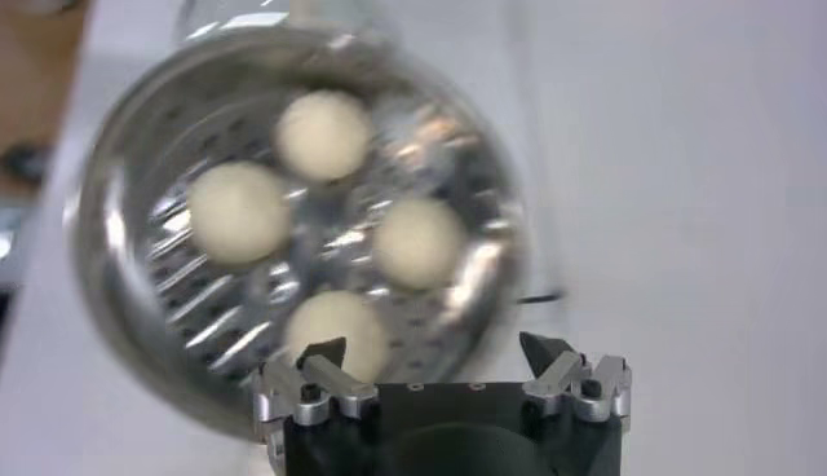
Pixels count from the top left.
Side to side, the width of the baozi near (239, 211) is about 65 millimeters.
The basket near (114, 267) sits 274 millimeters from the camera.
